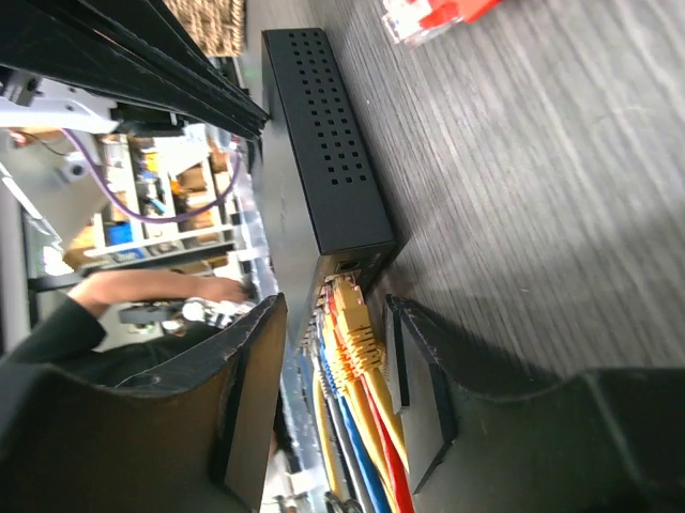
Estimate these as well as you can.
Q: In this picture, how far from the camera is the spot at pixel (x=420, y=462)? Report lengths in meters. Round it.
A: Approximately 0.10m.
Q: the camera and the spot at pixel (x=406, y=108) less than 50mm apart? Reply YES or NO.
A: NO.
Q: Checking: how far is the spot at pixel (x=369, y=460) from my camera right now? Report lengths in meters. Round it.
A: Approximately 0.18m.
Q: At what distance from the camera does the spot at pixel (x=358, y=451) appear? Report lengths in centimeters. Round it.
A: Approximately 18cm.
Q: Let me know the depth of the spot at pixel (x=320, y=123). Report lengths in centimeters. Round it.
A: Approximately 15cm.
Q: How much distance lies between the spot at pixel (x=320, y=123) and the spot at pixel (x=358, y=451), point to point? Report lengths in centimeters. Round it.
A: Approximately 14cm.
